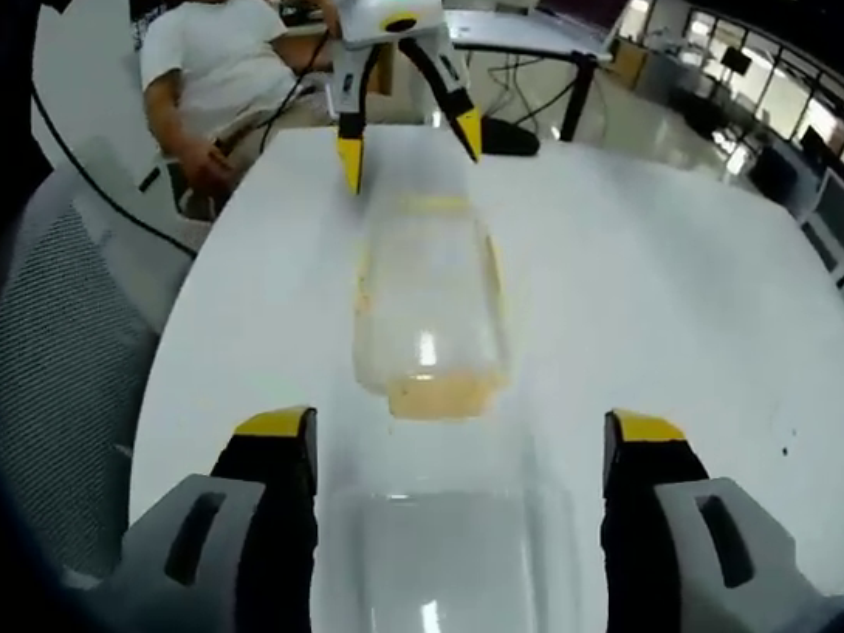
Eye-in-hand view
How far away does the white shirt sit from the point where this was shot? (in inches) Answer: 21.9
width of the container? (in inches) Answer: 4.4
